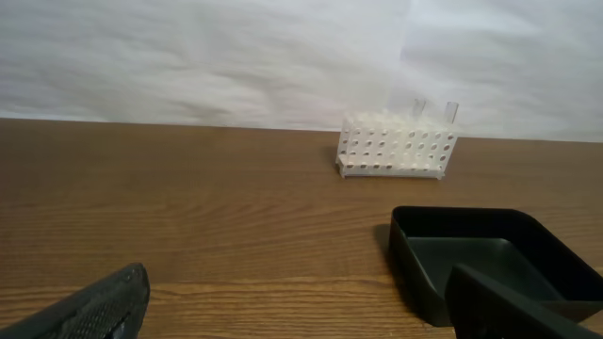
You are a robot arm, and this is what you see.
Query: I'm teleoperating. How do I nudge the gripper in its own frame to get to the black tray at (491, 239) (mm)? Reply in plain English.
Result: Go 235 millimeters right, 178 millimeters down and 252 millimeters forward.
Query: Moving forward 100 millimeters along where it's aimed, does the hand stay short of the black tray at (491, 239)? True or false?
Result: True
